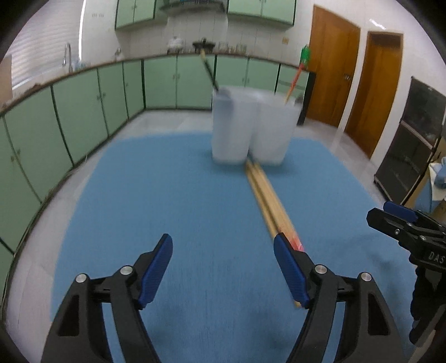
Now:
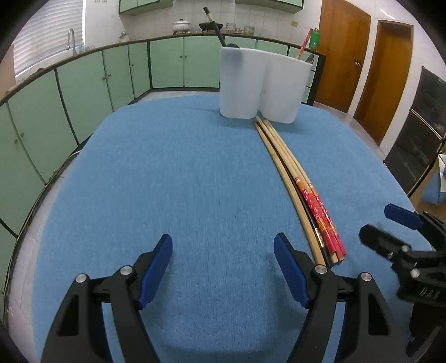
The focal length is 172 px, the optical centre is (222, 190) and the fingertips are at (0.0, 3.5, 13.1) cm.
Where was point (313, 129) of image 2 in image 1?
[301, 167]
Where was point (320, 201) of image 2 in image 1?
[301, 247]
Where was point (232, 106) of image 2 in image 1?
[223, 150]
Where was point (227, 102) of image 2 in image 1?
[218, 146]
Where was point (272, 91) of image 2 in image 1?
[261, 135]
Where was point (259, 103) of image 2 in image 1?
[249, 146]
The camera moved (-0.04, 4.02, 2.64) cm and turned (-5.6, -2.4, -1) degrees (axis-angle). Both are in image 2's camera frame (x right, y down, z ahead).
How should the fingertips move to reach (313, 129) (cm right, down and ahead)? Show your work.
Same point in image 1: (301, 167)
Lens distortion: too large to triangulate
Depth by eye ~ 27.6 cm
Right of the camera ~ 17.1 cm
Down from the camera ~ -11.4 cm
From the fingertips = (right, down, depth) - fingertips = (17.1, -11.4, 27.6) - (0.0, 3.5, 13.1) = (17.1, -14.9, 14.5) cm
Between the fingers? no
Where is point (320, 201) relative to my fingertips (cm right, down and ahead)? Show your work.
Same point in image 1: (301, 247)
Lens distortion: too large to triangulate
Depth by eye ~ 15.3 cm
Right of the camera ~ 9.8 cm
Down from the camera ~ 1.1 cm
From the fingertips = (right, down, depth) - fingertips = (9.8, 1.1, 15.3) - (0.0, 3.5, 13.1) = (9.8, -2.4, 2.2) cm
Between the fingers? no
